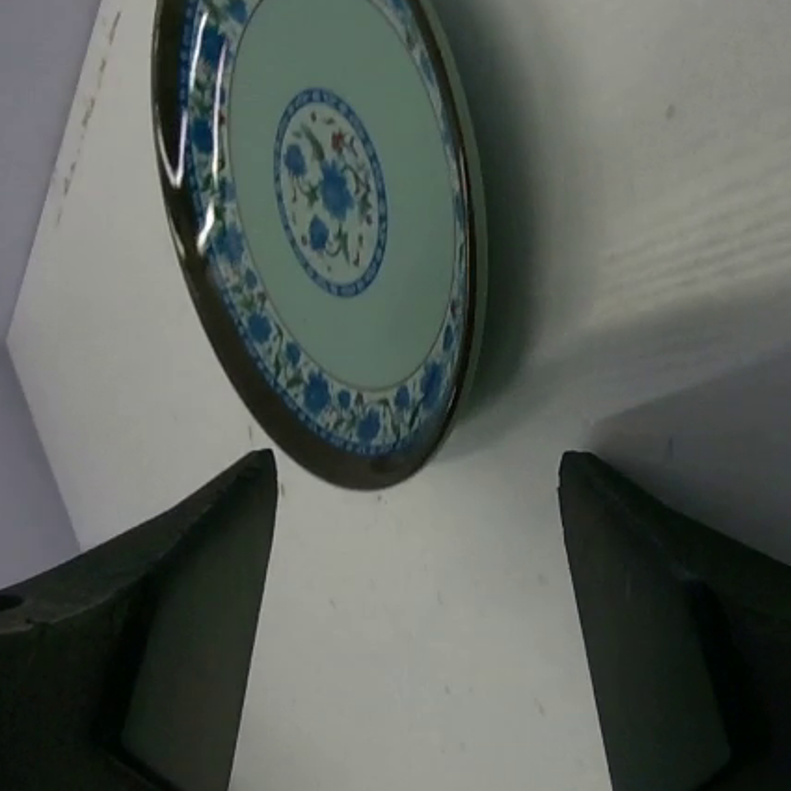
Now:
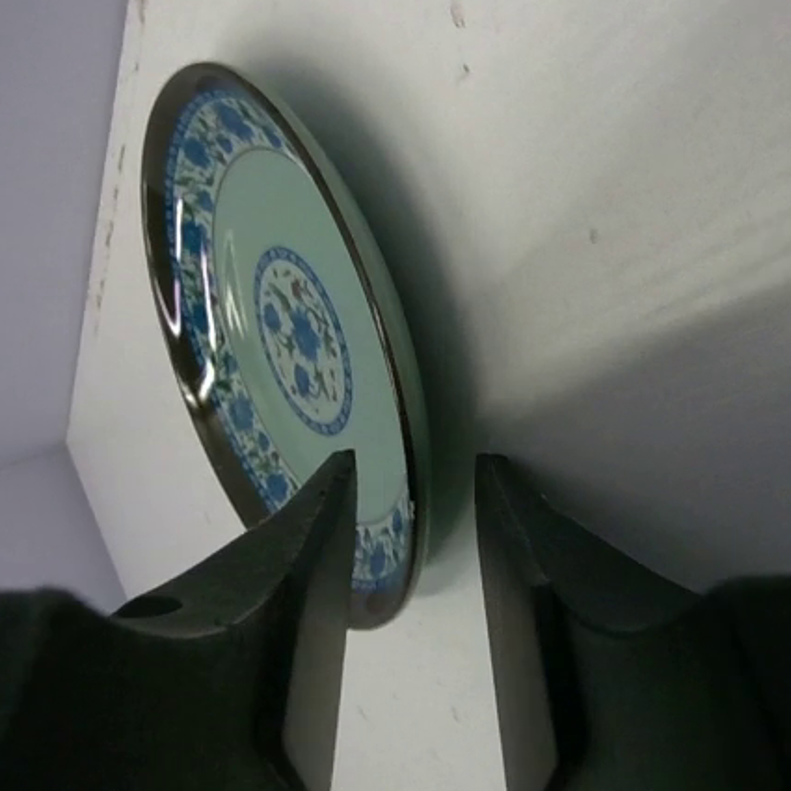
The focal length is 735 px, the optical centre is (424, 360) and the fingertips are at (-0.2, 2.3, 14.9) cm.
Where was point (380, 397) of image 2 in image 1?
[416, 273]
